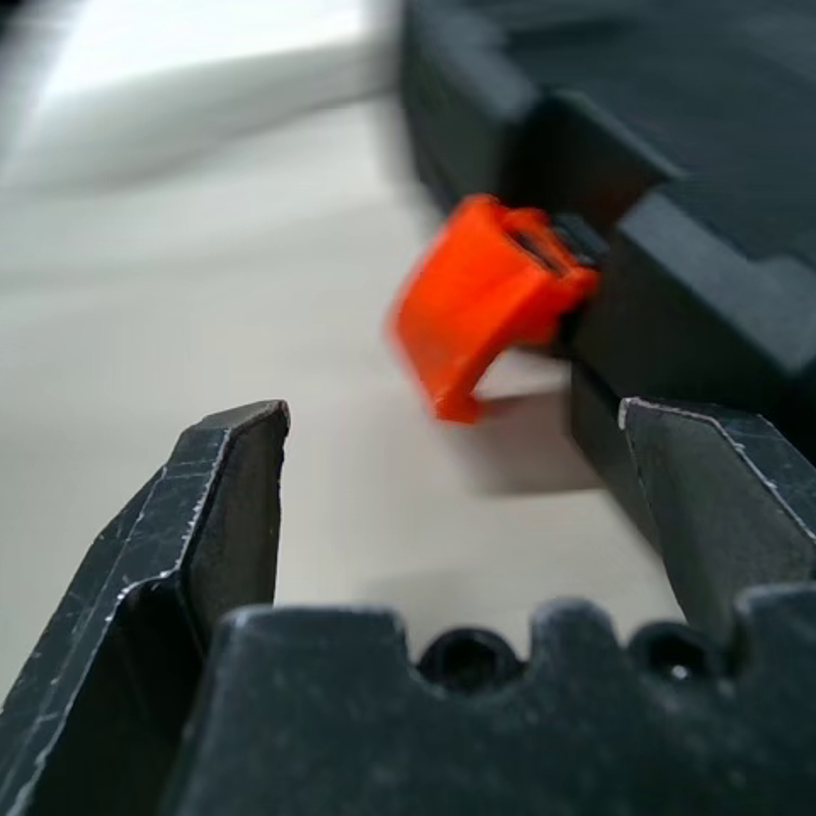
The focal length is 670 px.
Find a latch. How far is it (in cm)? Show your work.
Location: (488, 315)
Edge pixels: (411, 369), (552, 226)
Size in pixels = sqrt((552 - 411)**2 + (369 - 226)**2) = 201 px
True size ~ 3.6 cm
Depth = focal length * true size / size in pixels = 670 * 3.6 / 201 = 12.0 cm
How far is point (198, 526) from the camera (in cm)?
6.6
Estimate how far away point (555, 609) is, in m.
0.060
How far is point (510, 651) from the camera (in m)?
0.061
